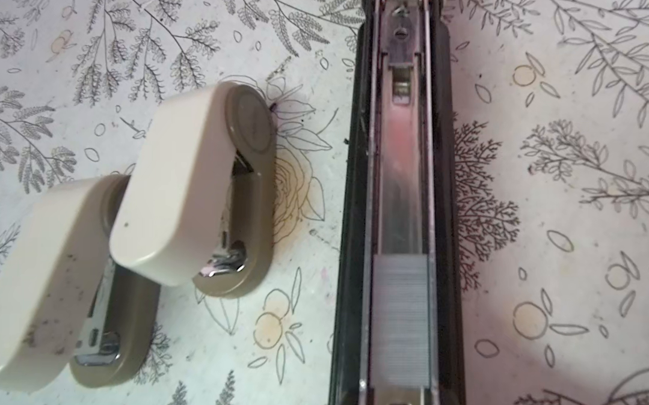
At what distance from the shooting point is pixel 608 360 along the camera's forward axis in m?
0.093

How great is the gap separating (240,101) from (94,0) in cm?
15.1

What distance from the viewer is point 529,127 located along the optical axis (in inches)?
4.60

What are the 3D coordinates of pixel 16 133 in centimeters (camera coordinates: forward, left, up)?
(23.1, 14.8, 3.3)

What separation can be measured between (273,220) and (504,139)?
0.272 feet

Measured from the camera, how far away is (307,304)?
13.5 cm

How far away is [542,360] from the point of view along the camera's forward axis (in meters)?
0.100

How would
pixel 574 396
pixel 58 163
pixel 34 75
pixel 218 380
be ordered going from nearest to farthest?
pixel 574 396, pixel 218 380, pixel 58 163, pixel 34 75

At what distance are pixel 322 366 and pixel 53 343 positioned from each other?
0.076m

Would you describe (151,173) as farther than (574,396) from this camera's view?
Yes

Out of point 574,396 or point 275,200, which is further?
point 275,200

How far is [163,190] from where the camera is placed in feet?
0.399

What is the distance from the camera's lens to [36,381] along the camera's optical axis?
132mm

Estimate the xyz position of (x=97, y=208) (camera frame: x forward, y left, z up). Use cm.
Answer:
(14.7, 7.1, -0.1)

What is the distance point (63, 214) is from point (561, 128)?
0.157 m

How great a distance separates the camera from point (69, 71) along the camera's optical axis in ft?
0.748

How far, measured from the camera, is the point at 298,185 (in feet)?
0.489

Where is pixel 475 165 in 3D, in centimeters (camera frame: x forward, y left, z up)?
(12.1, -4.8, 1.1)

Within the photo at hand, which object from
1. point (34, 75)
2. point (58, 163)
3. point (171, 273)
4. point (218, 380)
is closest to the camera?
point (171, 273)

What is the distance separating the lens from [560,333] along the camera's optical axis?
99 millimetres

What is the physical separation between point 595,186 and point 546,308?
0.036 metres

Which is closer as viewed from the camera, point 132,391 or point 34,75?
point 132,391

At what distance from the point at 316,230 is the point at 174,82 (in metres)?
0.101
